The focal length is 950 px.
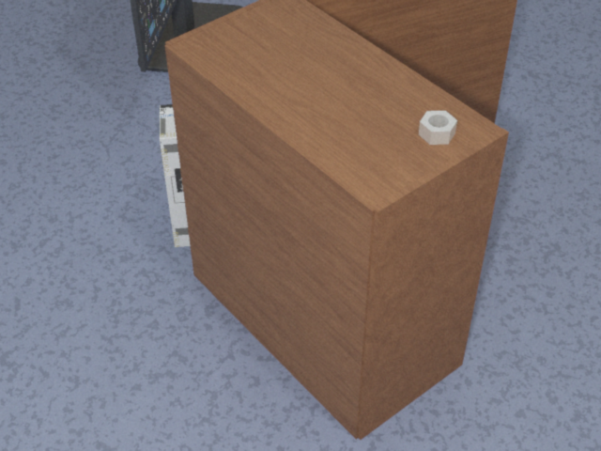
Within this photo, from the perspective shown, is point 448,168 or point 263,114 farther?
point 263,114

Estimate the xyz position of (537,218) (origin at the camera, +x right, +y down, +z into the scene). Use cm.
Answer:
(35.5, -1.1, 142.7)

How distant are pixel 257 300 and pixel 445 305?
9.65 inches

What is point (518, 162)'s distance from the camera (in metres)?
1.516

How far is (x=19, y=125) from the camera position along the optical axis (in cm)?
158.6

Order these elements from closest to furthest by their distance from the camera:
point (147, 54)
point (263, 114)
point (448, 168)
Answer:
1. point (448, 168)
2. point (263, 114)
3. point (147, 54)

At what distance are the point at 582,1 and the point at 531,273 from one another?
73.3 centimetres

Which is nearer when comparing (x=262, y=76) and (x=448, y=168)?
(x=448, y=168)

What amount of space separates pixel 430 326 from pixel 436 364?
95 millimetres

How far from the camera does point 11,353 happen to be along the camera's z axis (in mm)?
1252

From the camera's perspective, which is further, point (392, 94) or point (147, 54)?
point (147, 54)

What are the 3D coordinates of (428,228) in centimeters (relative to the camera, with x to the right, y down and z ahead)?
(13.0, 0.3, 96.3)

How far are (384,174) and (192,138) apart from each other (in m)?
0.305

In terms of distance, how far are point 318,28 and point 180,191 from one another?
339 millimetres

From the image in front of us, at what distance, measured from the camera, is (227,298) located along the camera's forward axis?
1284 millimetres

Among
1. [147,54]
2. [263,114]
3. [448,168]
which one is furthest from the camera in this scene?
[147,54]

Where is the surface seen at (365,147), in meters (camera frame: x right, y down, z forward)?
(0.065, -0.077, 0.943)

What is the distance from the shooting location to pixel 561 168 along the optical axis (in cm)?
150.4

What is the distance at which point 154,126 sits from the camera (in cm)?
158.2

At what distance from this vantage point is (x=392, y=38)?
1.275m

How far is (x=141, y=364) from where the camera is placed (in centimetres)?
124.0

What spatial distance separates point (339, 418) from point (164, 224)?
42.9 cm

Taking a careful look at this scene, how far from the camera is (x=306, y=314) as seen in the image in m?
1.104
